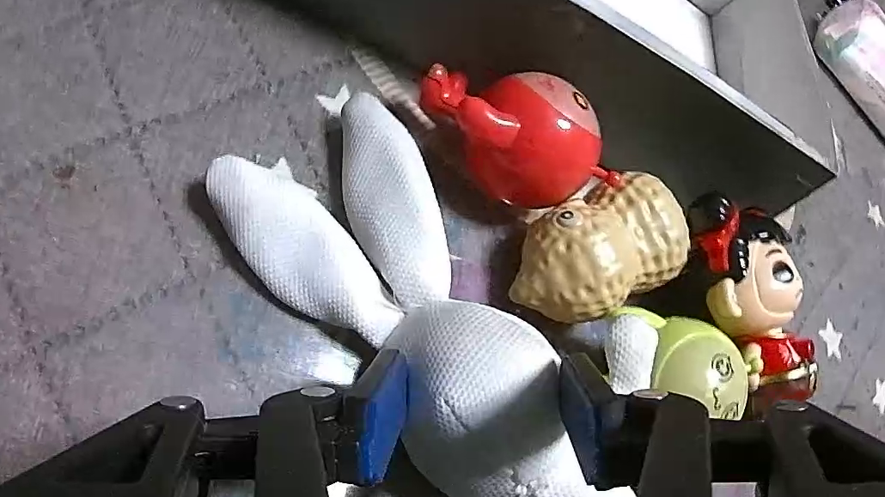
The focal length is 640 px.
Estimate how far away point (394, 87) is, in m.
0.242
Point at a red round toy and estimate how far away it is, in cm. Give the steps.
Location: (534, 145)
Edge pixels: (512, 204), (523, 72)
Apparent span = √((523 − 512)² + (204 − 72)²) = 132 px
Physical span ≈ 4.4 cm
Depth = focal length × physical span / apparent span = 640 × 4.4 / 132 = 21.3 cm
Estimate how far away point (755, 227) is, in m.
0.231
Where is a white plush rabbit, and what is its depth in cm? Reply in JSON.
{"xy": [486, 435], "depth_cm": 13.9}
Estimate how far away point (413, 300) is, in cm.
18.0
